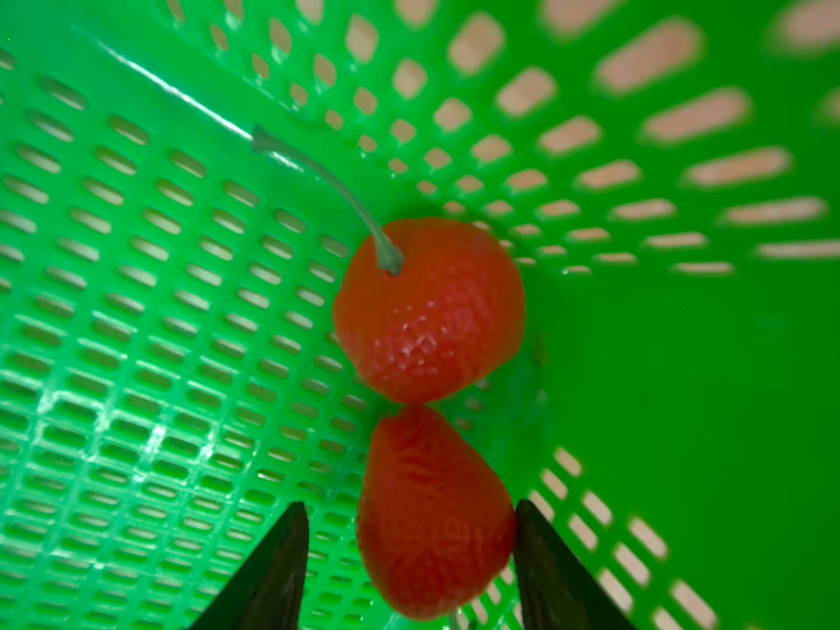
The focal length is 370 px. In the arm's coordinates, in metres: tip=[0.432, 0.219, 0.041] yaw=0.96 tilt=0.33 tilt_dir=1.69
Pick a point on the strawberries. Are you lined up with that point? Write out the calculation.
Strawberries: at (433, 520)
Spot straight below the gripper: (405, 529)
Gap right in the image ≈ 0.006 m
Gap up in the image ≈ 0.005 m
Image right, in the arm's axes = (cos(yaw), sin(yaw)) = (cos(0.96), sin(0.96)) = (0.574, 0.819)
Image up, in the arm's axes = (-sin(yaw), cos(yaw)) = (-0.819, 0.574)
Move = gap right * image right + gap up * image up = 0.006 * (0.574, 0.819) + 0.005 * (-0.819, 0.574) = (-0.001, 0.008) m
New position = tip + move = (0.432, 0.219) + (-0.001, 0.008) = (0.431, 0.227) m
Distance to move = sqrt((-0.001)^2 + 0.008^2) = 0.008 m
Lined up (within 0.02 m)? 0.008 < 0.02, so yes
